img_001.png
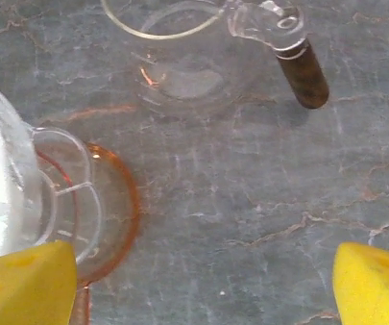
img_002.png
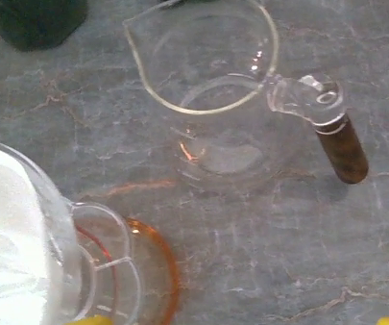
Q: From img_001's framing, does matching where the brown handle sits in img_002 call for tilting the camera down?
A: no
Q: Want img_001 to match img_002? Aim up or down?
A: up
